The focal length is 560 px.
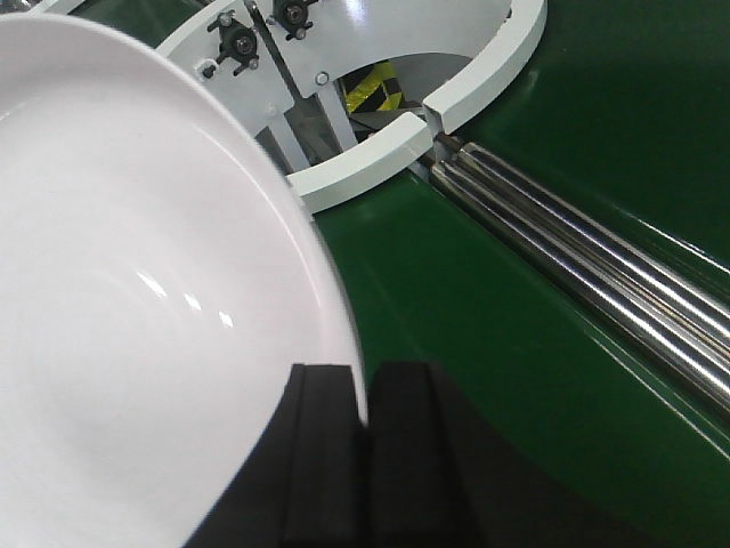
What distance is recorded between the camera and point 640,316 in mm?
434

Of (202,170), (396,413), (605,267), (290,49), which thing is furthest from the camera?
(290,49)

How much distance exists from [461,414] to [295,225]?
73 mm

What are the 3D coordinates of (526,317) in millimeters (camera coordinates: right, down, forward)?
(135, 51, 466)

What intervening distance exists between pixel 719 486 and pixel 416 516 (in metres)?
0.364

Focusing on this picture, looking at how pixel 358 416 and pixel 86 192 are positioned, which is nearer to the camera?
pixel 358 416

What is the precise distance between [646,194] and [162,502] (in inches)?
18.83

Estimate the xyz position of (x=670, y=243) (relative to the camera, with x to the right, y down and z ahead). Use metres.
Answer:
(0.252, -0.011, 0.467)

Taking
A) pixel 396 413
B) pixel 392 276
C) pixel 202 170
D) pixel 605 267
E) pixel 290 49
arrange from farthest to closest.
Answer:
pixel 290 49 → pixel 392 276 → pixel 605 267 → pixel 202 170 → pixel 396 413

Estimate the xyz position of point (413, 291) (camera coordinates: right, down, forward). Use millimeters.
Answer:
(47, 33, 521)

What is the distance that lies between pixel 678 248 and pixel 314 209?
1.151ft

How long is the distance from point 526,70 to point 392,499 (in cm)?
66.8

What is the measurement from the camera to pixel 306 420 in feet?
0.313

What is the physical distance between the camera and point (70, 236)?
0.167m

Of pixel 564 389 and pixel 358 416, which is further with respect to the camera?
pixel 564 389

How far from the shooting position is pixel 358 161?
60.3cm

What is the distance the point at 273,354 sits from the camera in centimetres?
15.1

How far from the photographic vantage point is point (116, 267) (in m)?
0.165

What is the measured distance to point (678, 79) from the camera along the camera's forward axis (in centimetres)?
58.1

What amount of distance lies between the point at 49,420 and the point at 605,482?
0.339 meters

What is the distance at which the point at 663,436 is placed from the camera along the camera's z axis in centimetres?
38.0

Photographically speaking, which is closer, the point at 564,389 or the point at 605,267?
the point at 564,389

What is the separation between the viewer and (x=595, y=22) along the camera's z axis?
2.237 feet
